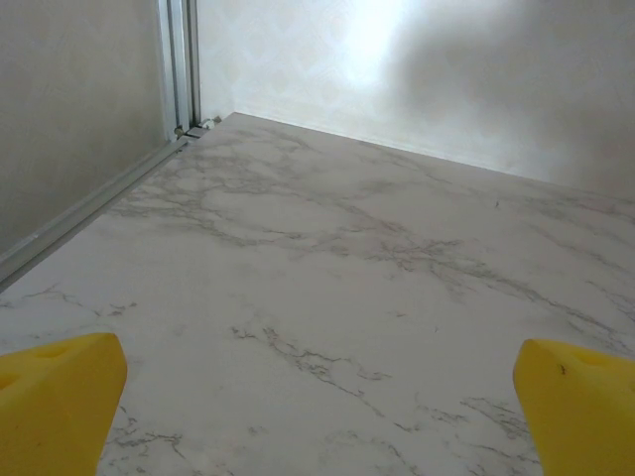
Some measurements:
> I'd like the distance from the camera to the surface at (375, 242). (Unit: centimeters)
32.5 cm
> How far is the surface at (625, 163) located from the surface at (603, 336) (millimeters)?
265 mm
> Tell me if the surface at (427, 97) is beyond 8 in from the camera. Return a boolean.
true
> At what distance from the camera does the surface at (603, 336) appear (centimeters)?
27.2 cm
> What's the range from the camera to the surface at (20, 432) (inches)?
2.6 in
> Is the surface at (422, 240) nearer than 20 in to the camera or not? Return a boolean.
true
